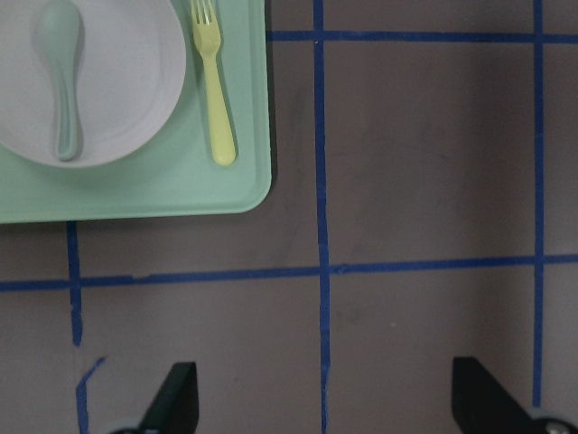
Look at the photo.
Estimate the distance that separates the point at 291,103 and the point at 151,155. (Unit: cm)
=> 14.7 cm
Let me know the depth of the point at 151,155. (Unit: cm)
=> 40.7 cm
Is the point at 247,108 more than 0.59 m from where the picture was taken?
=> no
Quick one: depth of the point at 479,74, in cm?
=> 44.0 cm
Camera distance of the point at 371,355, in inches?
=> 17.6 in
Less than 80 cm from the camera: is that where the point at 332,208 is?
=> yes
